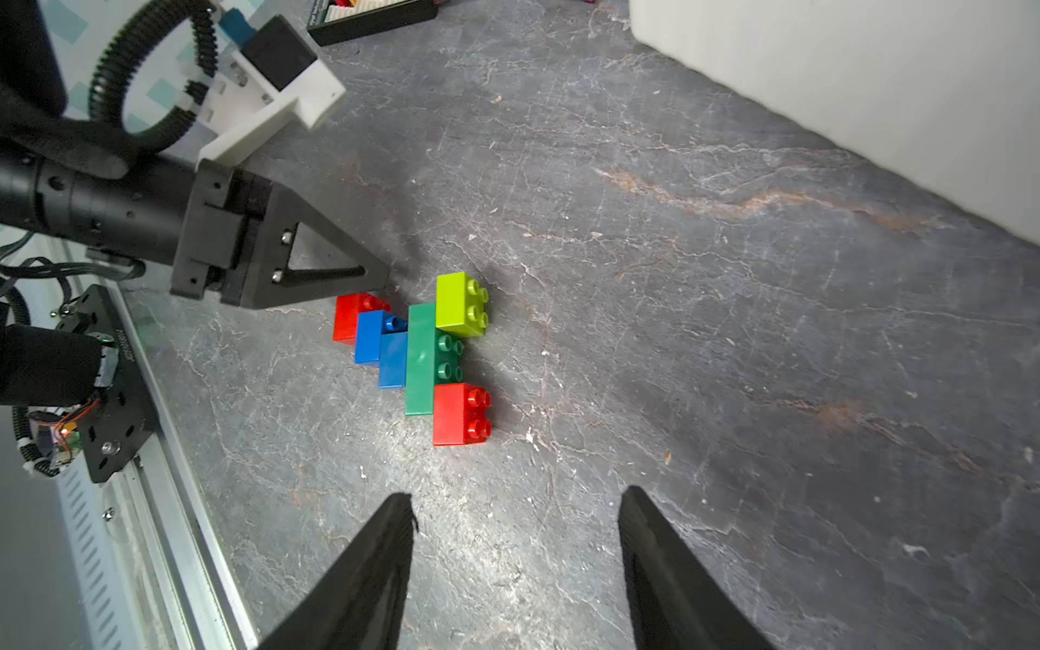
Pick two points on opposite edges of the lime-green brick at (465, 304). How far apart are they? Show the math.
Physical size ~ 3.2 cm
Opposite edges: (436, 304), (485, 304)
Size in pixels = 485 - 436 = 49 px
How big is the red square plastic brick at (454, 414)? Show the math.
Physical size ~ 3.0 cm
Opposite edges: (433, 414), (485, 414)
Size in pixels = 485 - 433 = 52 px
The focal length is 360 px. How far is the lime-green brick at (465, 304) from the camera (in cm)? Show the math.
Depth = focal length * physical size / size in pixels = 360 * 3.2 / 49 = 23.5 cm
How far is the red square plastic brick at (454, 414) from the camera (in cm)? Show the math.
Depth = focal length * physical size / size in pixels = 360 * 3.0 / 52 = 20.8 cm
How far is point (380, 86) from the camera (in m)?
0.34
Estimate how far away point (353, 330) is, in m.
0.26
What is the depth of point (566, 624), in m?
0.19
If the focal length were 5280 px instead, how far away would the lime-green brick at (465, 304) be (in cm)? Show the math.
Depth = focal length * physical size / size in pixels = 5280 * 3.2 / 49 = 344.8 cm
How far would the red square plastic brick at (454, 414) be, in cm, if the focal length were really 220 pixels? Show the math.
Depth = focal length * physical size / size in pixels = 220 * 3.0 / 52 = 12.7 cm
